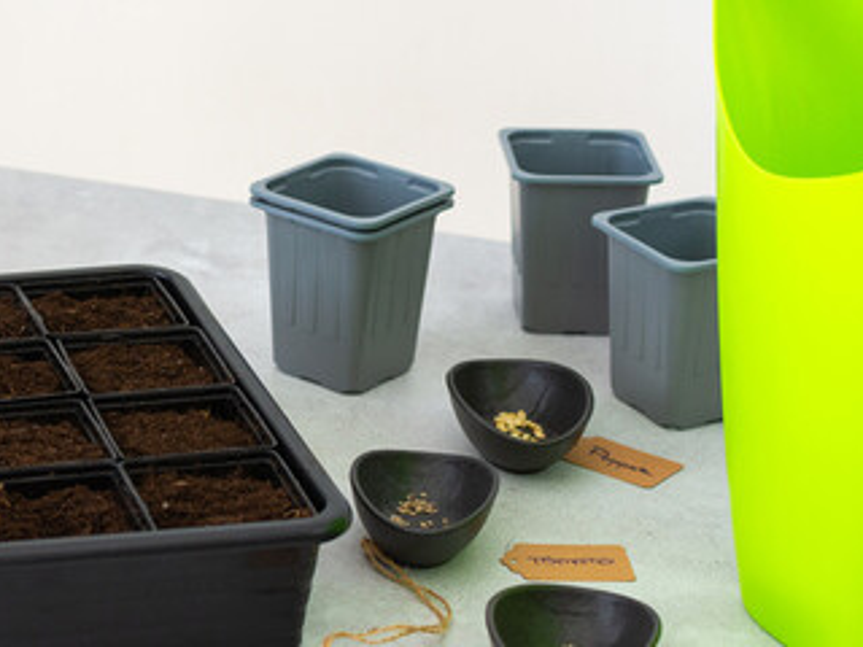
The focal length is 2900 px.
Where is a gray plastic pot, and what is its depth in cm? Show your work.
Location: (349, 268)
Endpoints: (341, 389), (354, 157)
Size in pixels = sqrt((354 - 341)**2 + (389 - 157)**2) = 232 px
True size ~ 11.5 cm
Distance = focal length * true size / size in pixels = 2900 * 11.5 / 232 = 143.8 cm
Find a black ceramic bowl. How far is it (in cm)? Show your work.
Location: (438, 486)
Endpoints: (354, 497), (492, 508)
Size in pixels = sqrt((492 - 354)**2 + (508 - 497)**2) = 138 px
True size ~ 6.3 cm
Distance = focal length * true size / size in pixels = 2900 * 6.3 / 138 = 132.4 cm
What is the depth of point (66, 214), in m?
1.702
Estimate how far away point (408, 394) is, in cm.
145.6
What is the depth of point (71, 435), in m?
1.282
